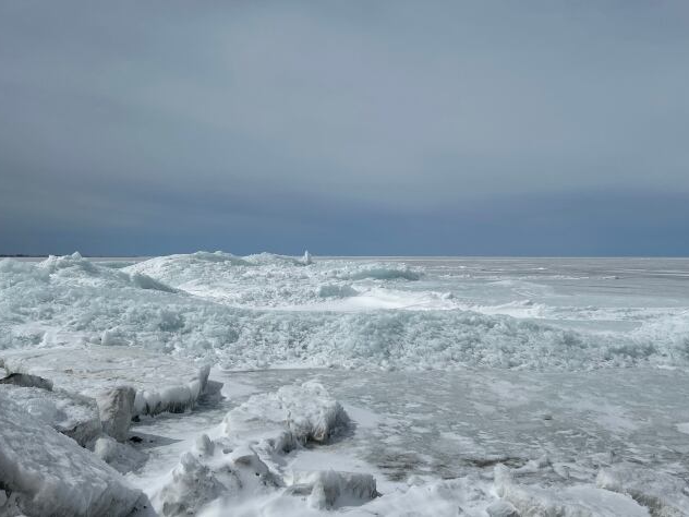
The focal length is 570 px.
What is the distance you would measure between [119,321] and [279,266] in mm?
19690

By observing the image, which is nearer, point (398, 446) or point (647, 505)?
point (647, 505)

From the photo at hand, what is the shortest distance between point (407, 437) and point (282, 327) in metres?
4.57

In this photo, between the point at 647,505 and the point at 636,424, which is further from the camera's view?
the point at 636,424

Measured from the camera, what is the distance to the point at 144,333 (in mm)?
8618

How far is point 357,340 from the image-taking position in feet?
27.9

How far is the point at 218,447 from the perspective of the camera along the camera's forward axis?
3.80 meters

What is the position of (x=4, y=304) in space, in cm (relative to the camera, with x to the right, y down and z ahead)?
(-569, 78, 937)

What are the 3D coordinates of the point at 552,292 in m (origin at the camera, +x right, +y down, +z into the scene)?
(7.00, 1.16, 19.54)

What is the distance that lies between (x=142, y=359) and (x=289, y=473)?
142 inches

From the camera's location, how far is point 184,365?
639 cm

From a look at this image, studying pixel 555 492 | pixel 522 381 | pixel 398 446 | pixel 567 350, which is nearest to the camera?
pixel 555 492

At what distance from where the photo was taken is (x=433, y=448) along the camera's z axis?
4.52 meters

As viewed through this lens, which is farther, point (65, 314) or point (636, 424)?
point (65, 314)

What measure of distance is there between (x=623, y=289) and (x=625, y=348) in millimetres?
14263

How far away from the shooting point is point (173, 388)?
17.8 ft

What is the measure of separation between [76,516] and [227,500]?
79 centimetres

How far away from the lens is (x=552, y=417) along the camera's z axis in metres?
5.57

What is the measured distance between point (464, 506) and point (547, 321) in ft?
29.9

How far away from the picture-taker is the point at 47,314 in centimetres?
921

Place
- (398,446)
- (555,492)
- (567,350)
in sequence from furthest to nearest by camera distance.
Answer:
(567,350)
(398,446)
(555,492)

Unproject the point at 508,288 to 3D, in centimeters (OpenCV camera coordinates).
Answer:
(609, 112, 2146)

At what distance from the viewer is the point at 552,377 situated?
734 cm
